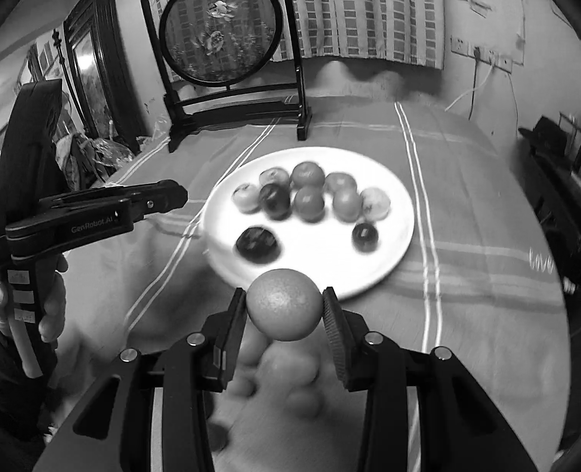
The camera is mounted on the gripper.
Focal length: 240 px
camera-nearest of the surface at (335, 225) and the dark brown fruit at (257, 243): the dark brown fruit at (257, 243)
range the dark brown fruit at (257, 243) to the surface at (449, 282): 21 centimeters
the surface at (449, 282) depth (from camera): 20 centimeters
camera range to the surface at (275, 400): 16 centimeters
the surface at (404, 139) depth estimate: 38 centimeters
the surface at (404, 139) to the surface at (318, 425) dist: 45 centimeters
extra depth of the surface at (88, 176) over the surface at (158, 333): 131 centimeters
